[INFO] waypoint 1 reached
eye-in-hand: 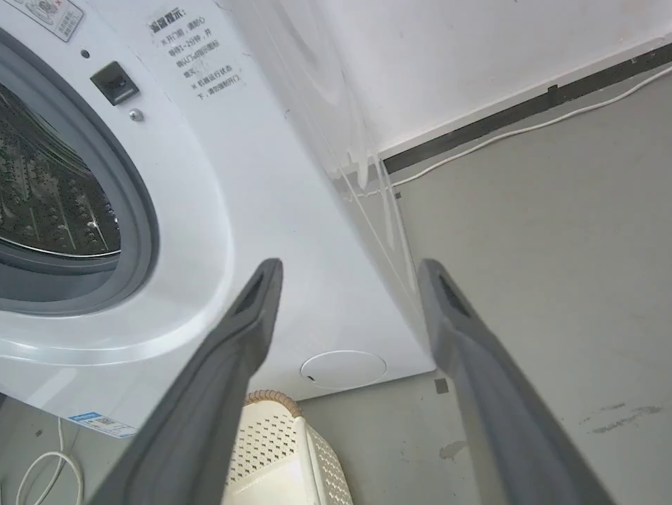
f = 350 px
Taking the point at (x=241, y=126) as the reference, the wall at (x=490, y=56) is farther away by 17.8 inches.
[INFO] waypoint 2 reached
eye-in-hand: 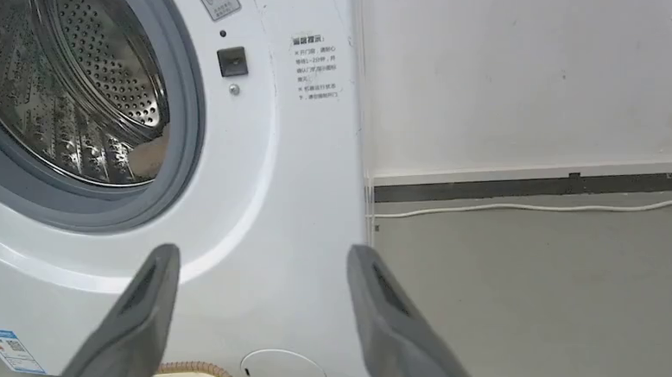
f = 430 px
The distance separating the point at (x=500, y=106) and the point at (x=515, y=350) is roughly 17.9 inches.
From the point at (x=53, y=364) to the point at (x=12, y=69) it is 18.0 inches.
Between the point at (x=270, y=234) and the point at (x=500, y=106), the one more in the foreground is the point at (x=270, y=234).
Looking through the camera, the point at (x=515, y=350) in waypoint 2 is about 26.0 inches away.
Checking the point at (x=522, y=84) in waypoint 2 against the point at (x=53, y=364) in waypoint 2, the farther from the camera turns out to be the point at (x=522, y=84) in waypoint 2.
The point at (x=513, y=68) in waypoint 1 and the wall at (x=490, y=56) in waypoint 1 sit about 2.3 inches from each other.
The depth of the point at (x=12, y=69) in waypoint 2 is 21.5 inches.
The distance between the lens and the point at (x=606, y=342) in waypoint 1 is 16.7 inches.
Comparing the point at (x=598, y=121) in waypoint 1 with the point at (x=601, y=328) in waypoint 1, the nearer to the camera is the point at (x=601, y=328) in waypoint 1.
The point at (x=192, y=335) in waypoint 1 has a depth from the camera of 15.3 inches.
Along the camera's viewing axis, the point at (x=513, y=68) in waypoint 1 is 27.1 inches out.
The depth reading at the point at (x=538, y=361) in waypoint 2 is 25.2 inches.
